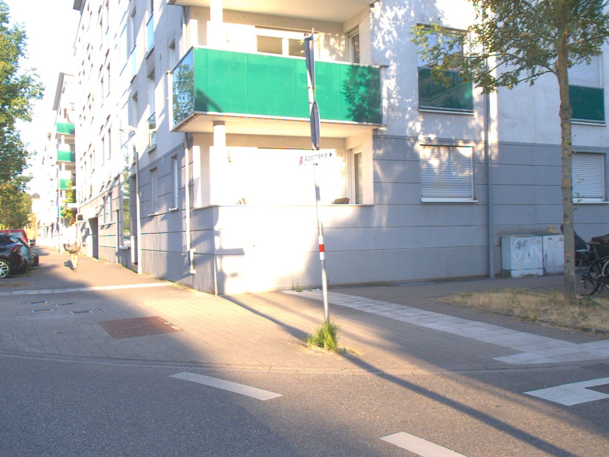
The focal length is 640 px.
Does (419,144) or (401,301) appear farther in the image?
(419,144)

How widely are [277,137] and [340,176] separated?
6.26ft

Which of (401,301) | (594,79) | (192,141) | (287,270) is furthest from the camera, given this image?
(594,79)

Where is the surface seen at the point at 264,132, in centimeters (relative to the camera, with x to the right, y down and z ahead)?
(-94, -216, 1504)

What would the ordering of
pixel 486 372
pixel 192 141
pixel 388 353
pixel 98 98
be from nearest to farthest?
1. pixel 486 372
2. pixel 388 353
3. pixel 192 141
4. pixel 98 98

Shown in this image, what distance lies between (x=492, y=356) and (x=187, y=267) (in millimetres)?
9709

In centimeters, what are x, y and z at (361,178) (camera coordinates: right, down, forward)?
(146, -121, 1631)

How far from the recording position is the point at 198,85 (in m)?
12.4

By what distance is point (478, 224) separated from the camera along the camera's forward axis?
643 inches

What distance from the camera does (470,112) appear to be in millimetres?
16247

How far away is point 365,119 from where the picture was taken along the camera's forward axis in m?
14.3

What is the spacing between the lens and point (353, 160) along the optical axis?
16215mm

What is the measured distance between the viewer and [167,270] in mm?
17908

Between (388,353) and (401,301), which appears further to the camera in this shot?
(401,301)

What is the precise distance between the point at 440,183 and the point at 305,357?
9459mm

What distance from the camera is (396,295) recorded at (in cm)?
1221

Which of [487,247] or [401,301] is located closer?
[401,301]

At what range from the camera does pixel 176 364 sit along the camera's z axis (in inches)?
284

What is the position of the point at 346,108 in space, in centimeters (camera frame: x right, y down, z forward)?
(91, -252, 1403)

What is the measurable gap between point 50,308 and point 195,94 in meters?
4.89

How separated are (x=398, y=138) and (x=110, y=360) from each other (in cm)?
965

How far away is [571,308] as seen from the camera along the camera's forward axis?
9720mm

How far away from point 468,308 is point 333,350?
12.3 feet
